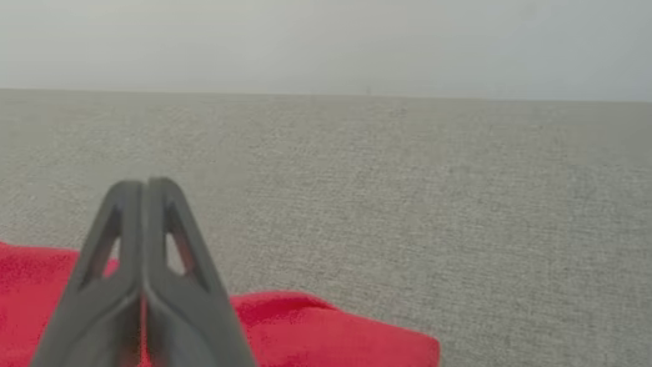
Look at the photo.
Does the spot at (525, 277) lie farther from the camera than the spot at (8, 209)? No.
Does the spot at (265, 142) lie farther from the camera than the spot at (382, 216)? Yes.
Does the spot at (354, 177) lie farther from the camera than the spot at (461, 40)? No.
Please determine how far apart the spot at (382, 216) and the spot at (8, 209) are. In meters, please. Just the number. 0.201
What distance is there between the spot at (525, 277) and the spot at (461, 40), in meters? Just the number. 0.319
